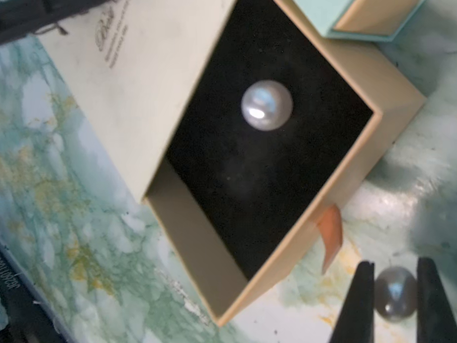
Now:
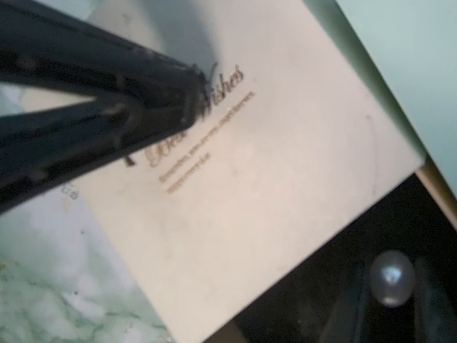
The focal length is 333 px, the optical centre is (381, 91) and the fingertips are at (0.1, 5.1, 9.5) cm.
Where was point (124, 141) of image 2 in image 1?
[48, 7]
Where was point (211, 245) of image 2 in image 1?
[138, 102]
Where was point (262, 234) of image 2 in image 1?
[164, 79]
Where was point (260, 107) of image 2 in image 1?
out of view
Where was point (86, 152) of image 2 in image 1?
[18, 15]
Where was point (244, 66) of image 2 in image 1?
out of view
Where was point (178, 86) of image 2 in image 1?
out of view
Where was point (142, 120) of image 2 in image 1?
out of view
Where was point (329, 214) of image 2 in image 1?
[200, 42]
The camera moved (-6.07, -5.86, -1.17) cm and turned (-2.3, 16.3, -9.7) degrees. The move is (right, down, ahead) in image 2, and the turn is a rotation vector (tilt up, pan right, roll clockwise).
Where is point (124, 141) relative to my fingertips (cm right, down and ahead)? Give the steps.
Same point in image 1: (48, 7)
Lens distortion: small
With the camera's turn undone = (48, 7) rotated by (2.3, -16.3, 9.7) degrees = (-202, -143)
Shift in x = -202 − 124 = -326 px
Pixels from centre = -202 − 381 = -583 px
Depth = (focal length × move right − pixels from centre × move ahead) ÷ shift = (333 × (-6.07) − (-583) × (-1.17)) ÷ (-326) = (-2021.31 − 682.11) ÷ (-326) = -2703.42 ÷ (-326) = 8.3 cm
Right of the camera = (x − centre x) × depth ÷ focal length = (124 − 381) × 8.3 ÷ 333 = -6.4 cm
Down from the camera = (y − centre y) × depth ÷ focal length = (141 − 91) × 8.3 ÷ 333 = 1.2 cm
Offset = (right, down, depth) − fingertips = (-6.4, 1.2, 8.3) − (0.1, 5.1, 9.5) = (-6.5, -3.9, -1.2) cm
If I closed now, would that point be between the fingertips? no
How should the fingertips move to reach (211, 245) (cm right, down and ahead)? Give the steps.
Same point in image 1: (138, 102)
Lens distortion: small
With the camera's turn undone = (138, 102) rotated by (2.3, -16.3, 9.7) degrees = (-48, 26)
Shift in x = -48 − 211 = -259 px
Pixels from centre = -48 − 381 = -429 px
Depth = (focal length × move right − pixels from centre × move ahead) ÷ shift = (333 × (-6.07) − (-429) × (-1.17)) ÷ (-259) = (-2021.31 − 501.93) ÷ (-259) = -2523.24 ÷ (-259) = 9.7 cm
Right of the camera ≈ -5.0 cm
Down from the camera ≈ 4.2 cm
Offset = (right, down, depth) − fingertips = (-5.0, 4.2, 9.7) − (0.1, 5.1, 9.5) = (-5.1, -0.9, 0.2) cm
If I closed now, would that point be between the fingertips? no
